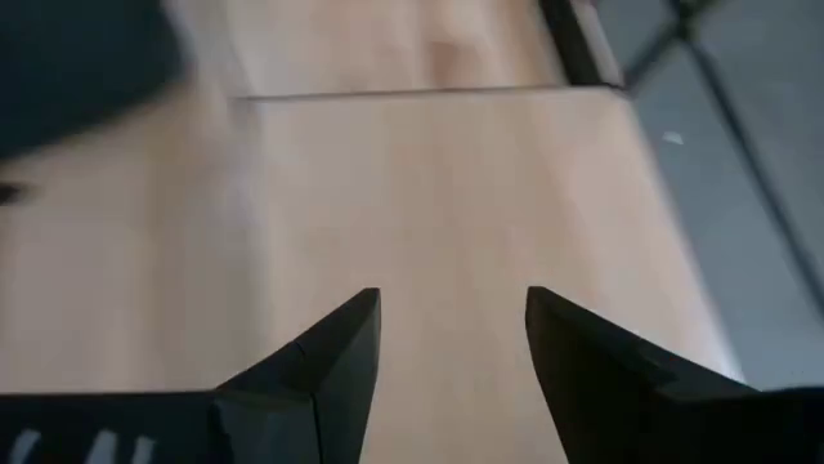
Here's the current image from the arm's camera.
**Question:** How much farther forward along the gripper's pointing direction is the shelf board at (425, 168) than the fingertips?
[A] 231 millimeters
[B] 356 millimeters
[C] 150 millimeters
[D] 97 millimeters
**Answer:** [D] 97 millimeters

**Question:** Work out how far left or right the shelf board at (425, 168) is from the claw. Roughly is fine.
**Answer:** Left: 7 millimeters

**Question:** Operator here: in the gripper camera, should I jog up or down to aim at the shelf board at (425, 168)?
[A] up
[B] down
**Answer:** [A] up

